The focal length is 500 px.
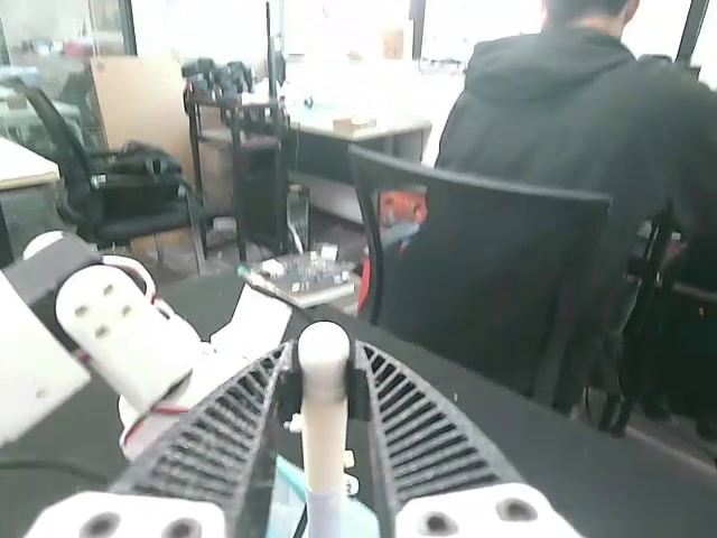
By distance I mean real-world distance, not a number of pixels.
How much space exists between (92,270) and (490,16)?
268.9 centimetres

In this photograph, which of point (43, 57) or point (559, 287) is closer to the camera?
point (559, 287)

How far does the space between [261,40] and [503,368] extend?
2.79 m

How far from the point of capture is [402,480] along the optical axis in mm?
85

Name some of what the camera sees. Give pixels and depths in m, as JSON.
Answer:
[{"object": "pen", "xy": [324, 392], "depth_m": 0.131}]

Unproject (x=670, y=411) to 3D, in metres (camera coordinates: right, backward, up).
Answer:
(0.939, -1.573, -0.443)

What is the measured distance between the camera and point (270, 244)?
2.60 meters

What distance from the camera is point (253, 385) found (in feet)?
0.37

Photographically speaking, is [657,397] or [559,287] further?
[657,397]

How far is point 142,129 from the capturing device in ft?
8.06

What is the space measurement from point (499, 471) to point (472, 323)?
884 mm

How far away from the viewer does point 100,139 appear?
2462 mm

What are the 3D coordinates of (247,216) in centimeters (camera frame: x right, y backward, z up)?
(-60.7, -252.7, 26.3)

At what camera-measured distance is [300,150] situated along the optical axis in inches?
104.92

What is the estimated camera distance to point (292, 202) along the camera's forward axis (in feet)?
8.76

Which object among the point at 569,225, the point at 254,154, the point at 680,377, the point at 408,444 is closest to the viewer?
the point at 408,444

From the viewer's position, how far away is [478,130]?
35.26 inches

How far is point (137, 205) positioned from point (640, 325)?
5.726ft
